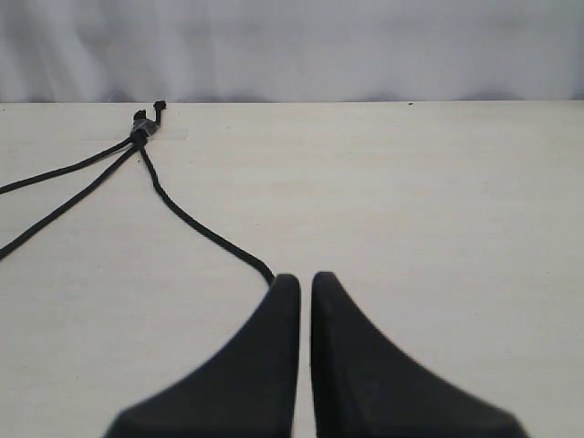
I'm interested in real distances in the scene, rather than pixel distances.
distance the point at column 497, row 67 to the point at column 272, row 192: 0.418 meters
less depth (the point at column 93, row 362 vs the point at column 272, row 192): the point at column 93, row 362
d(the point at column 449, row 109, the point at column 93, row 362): 0.575 meters
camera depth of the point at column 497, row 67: 0.675 meters
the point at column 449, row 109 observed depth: 0.676 meters
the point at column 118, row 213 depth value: 0.470 meters
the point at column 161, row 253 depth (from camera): 0.418 meters
